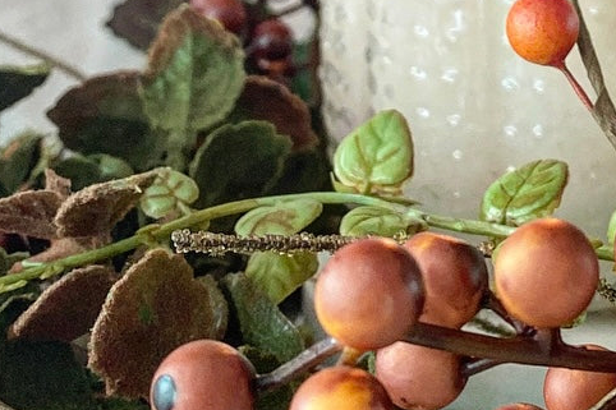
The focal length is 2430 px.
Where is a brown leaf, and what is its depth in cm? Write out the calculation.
Pixel: (148, 321)
Endpoints: (105, 382), (188, 262)
Span in pixels = sqrt((188 - 105)^2 + (382 - 262)^2) = 146 px
Actual span ≈ 2.6 cm
Distance = focal length * actual span / span in pixels = 2430 * 2.6 / 146 = 43.3 cm
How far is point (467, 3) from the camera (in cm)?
52.6
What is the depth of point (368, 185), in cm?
45.2
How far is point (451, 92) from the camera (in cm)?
53.2
